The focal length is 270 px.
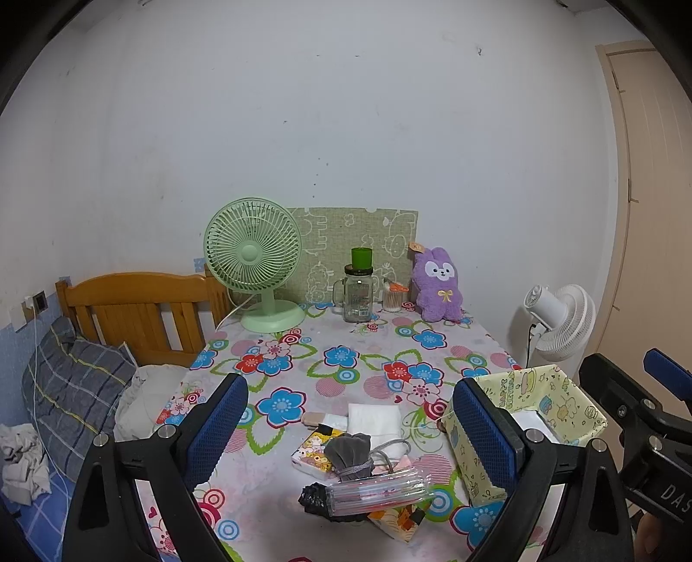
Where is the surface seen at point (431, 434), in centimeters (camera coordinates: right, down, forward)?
(12.4, 19.8, 35.0)

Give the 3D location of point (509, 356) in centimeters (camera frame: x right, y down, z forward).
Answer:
(37.4, 12.6, 53.0)

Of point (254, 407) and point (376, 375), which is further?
point (376, 375)

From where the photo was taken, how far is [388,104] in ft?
1.97

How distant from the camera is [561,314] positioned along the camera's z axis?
682 mm

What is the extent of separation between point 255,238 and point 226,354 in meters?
0.26

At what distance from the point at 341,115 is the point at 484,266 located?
653 mm

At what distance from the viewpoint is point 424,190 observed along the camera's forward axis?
27.92 inches

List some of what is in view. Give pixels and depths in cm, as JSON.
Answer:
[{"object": "wooden bed headboard", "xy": [134, 311], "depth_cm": 72.9}, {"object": "yellow cartoon-printed box", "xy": [558, 407], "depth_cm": 29.7}, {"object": "white folded cloth", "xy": [374, 419], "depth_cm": 33.0}, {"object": "grey drawstring pouch", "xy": [348, 450], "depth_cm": 26.2}, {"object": "white floor fan", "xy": [558, 319], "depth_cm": 68.8}, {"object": "green desk fan", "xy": [255, 263], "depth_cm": 52.4}]

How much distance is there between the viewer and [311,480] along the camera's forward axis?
0.28m

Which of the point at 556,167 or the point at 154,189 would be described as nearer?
the point at 154,189

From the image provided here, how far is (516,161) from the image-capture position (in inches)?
26.49

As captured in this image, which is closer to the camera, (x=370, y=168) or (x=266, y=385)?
(x=266, y=385)

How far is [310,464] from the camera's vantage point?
11.00 inches

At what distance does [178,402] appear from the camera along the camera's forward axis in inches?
14.89

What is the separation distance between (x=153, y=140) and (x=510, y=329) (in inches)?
57.40

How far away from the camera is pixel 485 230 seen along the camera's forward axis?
763mm

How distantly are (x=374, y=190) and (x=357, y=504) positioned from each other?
2.351 ft
